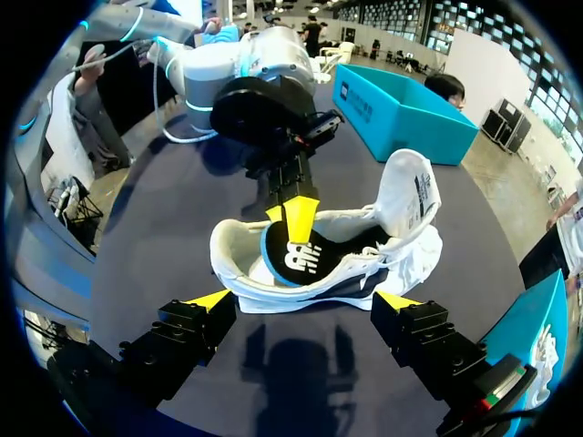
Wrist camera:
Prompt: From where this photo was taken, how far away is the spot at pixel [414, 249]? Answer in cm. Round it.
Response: That's 17 centimeters.

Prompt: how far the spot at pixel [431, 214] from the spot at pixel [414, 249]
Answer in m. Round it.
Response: roughly 0.08 meters

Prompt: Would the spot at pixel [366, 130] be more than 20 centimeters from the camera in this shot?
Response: yep

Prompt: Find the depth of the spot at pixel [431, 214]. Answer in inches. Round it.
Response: I'd say 4 inches.

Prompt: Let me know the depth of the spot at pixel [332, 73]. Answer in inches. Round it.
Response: That's 77 inches.

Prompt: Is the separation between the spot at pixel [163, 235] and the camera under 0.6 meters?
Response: yep

